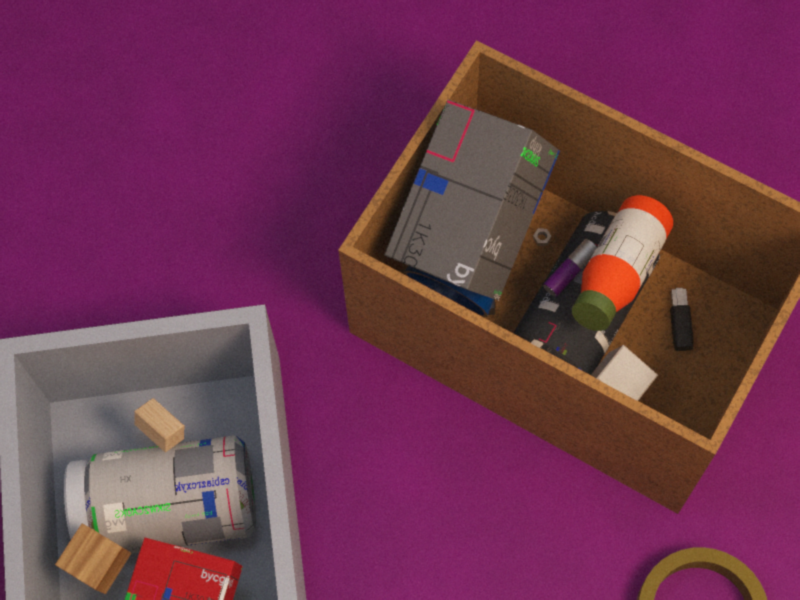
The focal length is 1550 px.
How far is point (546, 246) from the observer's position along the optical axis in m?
1.29

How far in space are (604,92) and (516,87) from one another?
185 millimetres

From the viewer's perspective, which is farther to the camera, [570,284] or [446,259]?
[570,284]

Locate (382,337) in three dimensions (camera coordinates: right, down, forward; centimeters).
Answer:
(-1.4, 3.0, 123.4)

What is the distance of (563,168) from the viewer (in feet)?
4.13

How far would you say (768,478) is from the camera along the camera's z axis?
1.22 m

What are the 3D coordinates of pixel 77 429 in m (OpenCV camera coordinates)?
(-0.258, 0.104, 1.241)

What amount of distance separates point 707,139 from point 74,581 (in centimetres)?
63.9

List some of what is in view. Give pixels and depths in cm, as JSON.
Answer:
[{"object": "cube", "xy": [625, 372], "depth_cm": 117.6}, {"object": "block", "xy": [159, 425], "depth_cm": 115.4}]

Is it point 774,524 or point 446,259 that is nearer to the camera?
point 446,259

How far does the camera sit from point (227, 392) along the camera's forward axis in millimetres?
1250

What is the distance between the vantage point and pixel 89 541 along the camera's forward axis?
1.11 metres

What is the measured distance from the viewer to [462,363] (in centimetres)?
118.0

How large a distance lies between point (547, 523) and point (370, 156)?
0.35 meters

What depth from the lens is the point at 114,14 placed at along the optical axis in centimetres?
138.6

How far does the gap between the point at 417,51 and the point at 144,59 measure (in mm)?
241

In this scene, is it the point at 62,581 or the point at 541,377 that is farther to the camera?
the point at 62,581

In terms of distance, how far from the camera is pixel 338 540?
1.21 m
